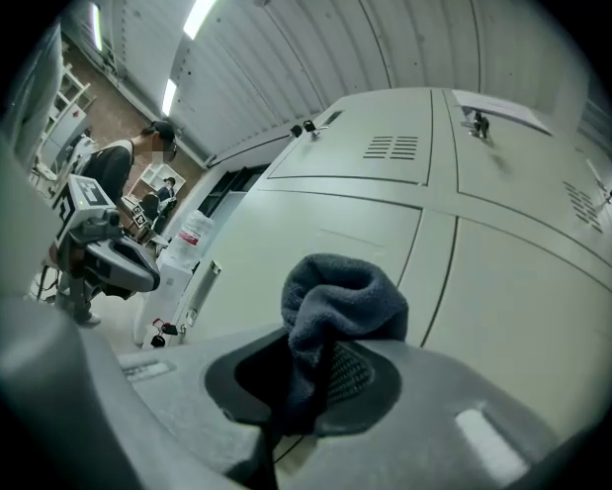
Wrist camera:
**The cloth at pixel (332, 312) vs the locker door at pixel (317, 246): is the first one farther from the camera?**
No

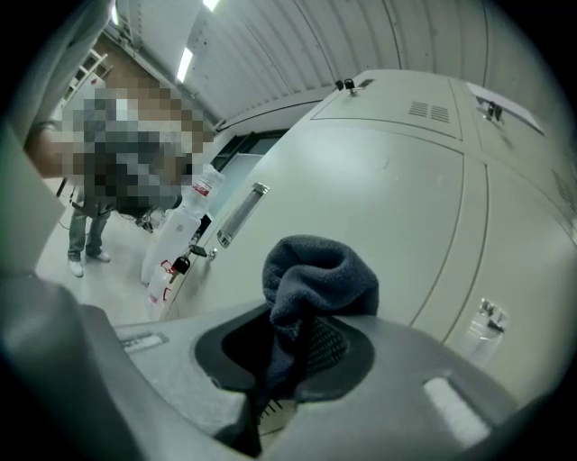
**The surface at (393, 167) vs the bunched dark blue cloth at pixel (318, 275): is the first one farther from the camera?**
Yes

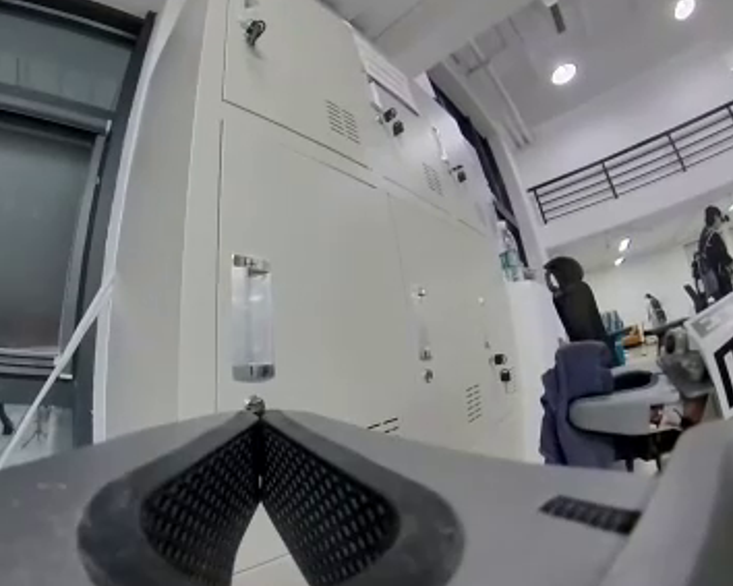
**The surface at (183, 56) vs the surface at (452, 25): is the first one farther from the camera?**
No

